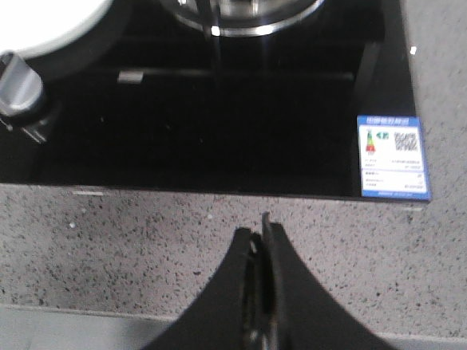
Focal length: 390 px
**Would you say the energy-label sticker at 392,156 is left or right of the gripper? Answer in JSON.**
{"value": "right"}

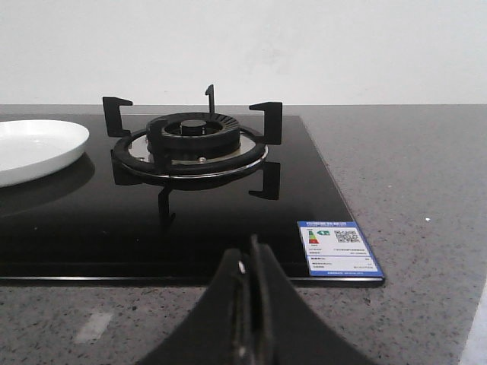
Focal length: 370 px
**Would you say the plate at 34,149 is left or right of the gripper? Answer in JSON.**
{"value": "left"}

